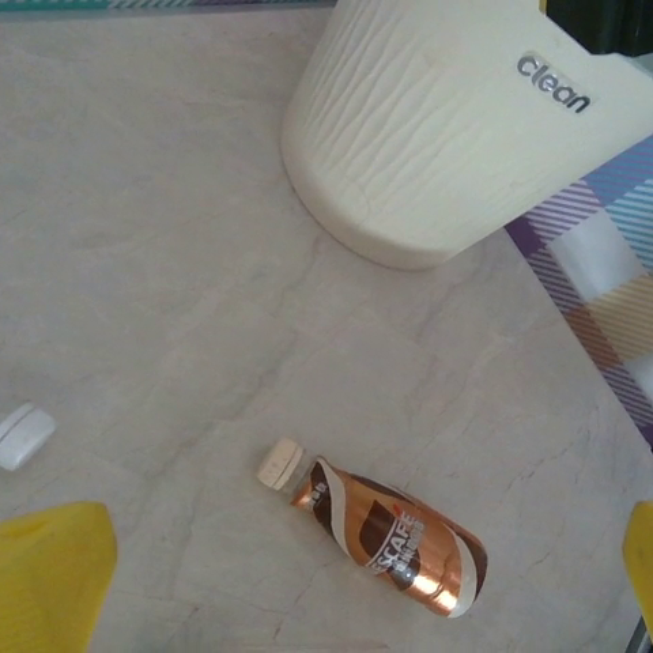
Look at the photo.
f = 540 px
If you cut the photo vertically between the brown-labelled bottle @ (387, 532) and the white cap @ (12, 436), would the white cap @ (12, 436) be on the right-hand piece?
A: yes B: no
B

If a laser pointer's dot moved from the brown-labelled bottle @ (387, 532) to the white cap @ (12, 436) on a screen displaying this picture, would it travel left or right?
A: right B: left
B

